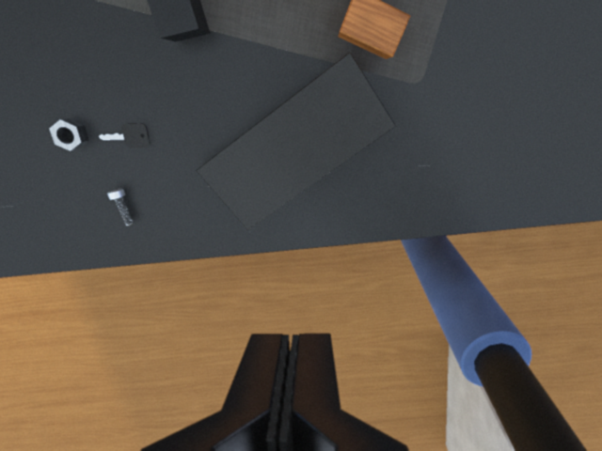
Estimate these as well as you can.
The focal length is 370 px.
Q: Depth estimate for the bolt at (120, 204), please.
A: 15.8 inches
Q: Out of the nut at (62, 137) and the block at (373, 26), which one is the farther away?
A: the nut
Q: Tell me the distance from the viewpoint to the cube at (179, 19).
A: 12.3 inches
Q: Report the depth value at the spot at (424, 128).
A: 14.2 inches
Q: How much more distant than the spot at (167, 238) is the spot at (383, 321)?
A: 29.8 inches
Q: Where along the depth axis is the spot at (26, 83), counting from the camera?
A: 14.7 inches
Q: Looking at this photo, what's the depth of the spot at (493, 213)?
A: 15.3 inches
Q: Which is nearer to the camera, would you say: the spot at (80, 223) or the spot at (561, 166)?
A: the spot at (561, 166)
